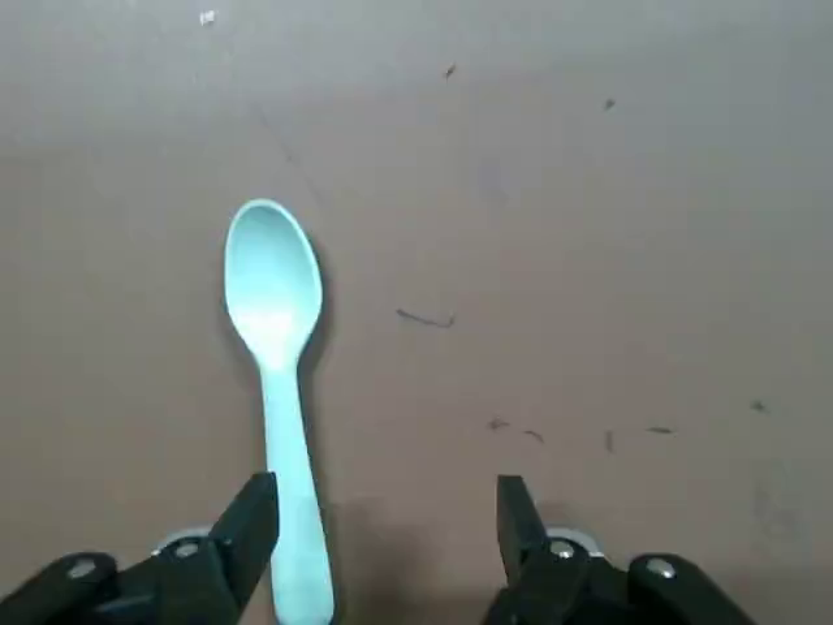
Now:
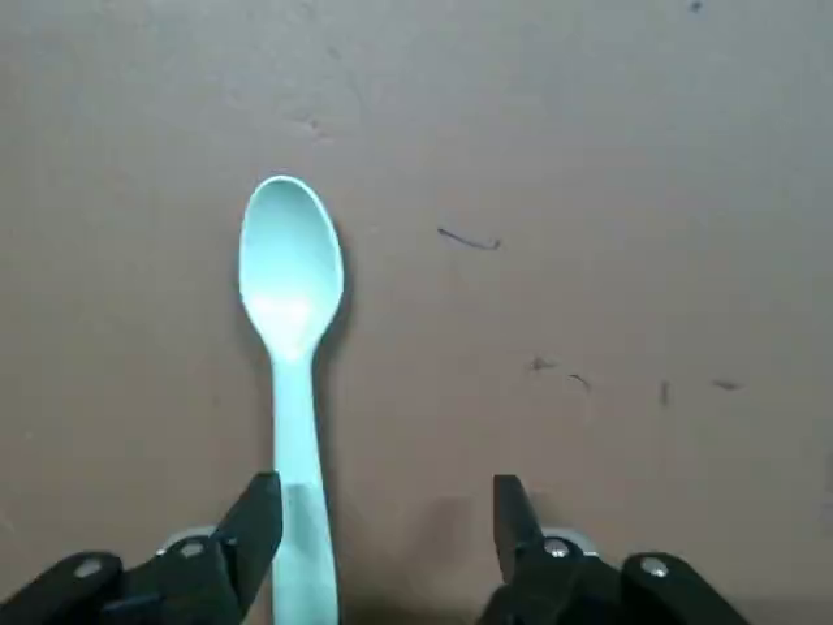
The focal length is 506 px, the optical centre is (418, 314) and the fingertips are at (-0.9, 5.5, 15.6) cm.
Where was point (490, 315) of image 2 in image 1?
[449, 383]
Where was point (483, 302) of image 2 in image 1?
[442, 372]
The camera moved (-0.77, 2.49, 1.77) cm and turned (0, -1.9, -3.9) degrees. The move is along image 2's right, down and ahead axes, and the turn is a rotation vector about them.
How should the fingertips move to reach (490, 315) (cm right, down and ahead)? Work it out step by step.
Same point in image 1: (449, 383)
Lens distortion: small
Without the rotation = (449, 383) rotated by (0, 1.9, 3.9) degrees = (461, 386)
Parallax in y = 386 - 315 = 71 px
Pixels from centre = 386 - 314 = 72 px
Depth = (focal length × move down - pixels from centre × move ahead) / parallax = (506 × 2.49 - 72 × 1.77) / 71 = (1259.94 - 127.44) / 71 = 1132.5 / 71 = 16.0 cm
Right of the camera = (x - centre x) × depth / focal length = (490 - 418) × 16.0 / 506 = 2.3 cm
Down from the camera = (y - centre y) × depth / focal length = (315 - 314) × 16.0 / 506 = 0.0 cm
Offset = (right, down, depth) - fingertips = (2.3, 0.0, 16.0) - (-0.9, 5.5, 15.6) = (3.2, -5.5, 0.4) cm
Would closing now pinch that exact spot? no
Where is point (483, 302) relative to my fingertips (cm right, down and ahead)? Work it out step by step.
Same point in image 1: (442, 372)
Lens distortion: small
Without the rotation = (442, 372) rotated by (0, 1.9, 3.9) degrees = (455, 374)
Parallax in y = 374 - 302 = 72 px
Pixels from centre = 374 - 314 = 60 px
Depth = (focal length × move down - pixels from centre × move ahead) / parallax = (506 × 2.49 - 60 × 1.77) / 72 = (1259.94 - 106.2) / 72 = 1153.74 / 72 = 16.0 cm
Right of the camera = (x - centre x) × depth / focal length = (483 - 418) × 16.0 / 506 = 2.1 cm
Down from the camera = (y - centre y) × depth / focal length = (302 - 314) × 16.0 / 506 = -0.4 cm
Offset = (right, down, depth) - fingertips = (2.1, -0.4, 16.0) - (-0.9, 5.5, 15.6) = (3.0, -5.9, 0.4) cm
Would closing now pinch that exact spot? no
